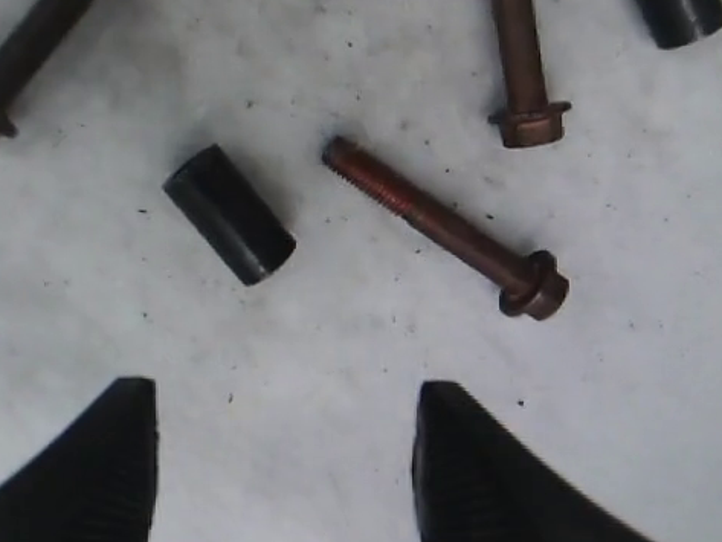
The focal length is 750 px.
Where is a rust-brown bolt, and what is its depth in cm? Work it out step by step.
Pixel: (448, 228)
Edge pixels: (371, 154), (558, 309)
Size in the image = sqrt((558 - 371)^2 + (309 - 154)^2) = 243 px
Actual size ≈ 6.3 cm
Distance = focal length * actual size / size in the image = 750 * 6.3 / 243 = 19.4 cm
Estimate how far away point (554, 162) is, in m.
0.205
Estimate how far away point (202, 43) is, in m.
0.188
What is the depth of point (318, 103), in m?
0.194
